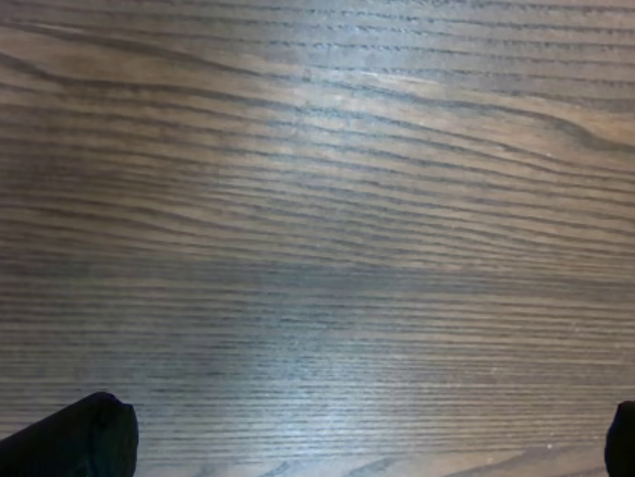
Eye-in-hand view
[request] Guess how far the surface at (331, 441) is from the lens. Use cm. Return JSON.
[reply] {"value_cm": 22}
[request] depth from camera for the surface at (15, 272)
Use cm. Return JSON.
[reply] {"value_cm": 18}
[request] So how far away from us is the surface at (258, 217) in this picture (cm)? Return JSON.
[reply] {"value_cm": 18}
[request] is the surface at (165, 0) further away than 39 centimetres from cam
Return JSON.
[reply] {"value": false}
